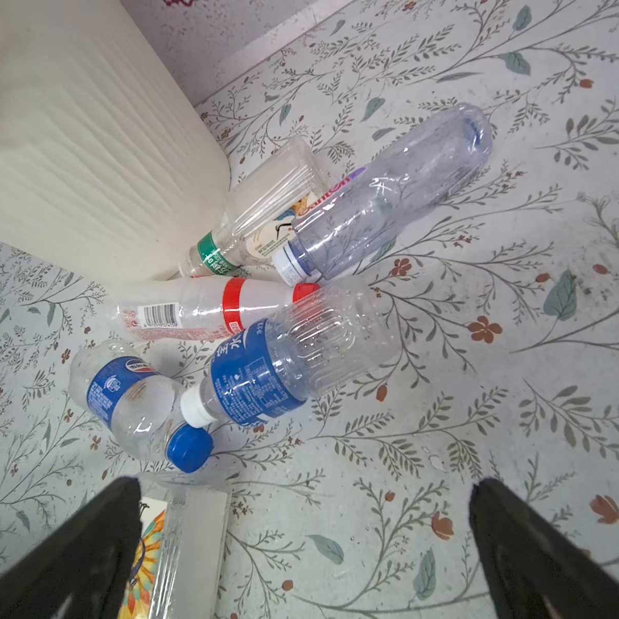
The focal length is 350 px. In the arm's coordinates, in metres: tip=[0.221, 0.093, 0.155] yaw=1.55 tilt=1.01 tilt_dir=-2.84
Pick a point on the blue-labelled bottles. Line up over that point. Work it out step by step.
Blue-labelled bottles: at (250, 380)
Spot straight below the gripper: (415, 491)
Error right in the image ≈ -0.084 m
Error up in the image ≈ 0.061 m
Image right, in the arm's axes = (cos(yaw), sin(yaw)) = (cos(1.55), sin(1.55)) = (0.021, 1.000)
Image up, in the arm's axes = (-sin(yaw), cos(yaw)) = (-1.000, 0.021)
Move = error right × image right + error up × image up = -0.084 × (0.021, 1.000) + 0.061 × (-1.000, 0.021) = (-0.063, -0.083) m
Goal = tip + move = (0.221, 0.093) + (-0.063, -0.083) = (0.158, 0.010) m
Length of the move = √((-0.063)² + (-0.083)²) = 0.104 m
Lined up to begin with (within 0.02 m)? 0.104 ≥ 0.02, so no
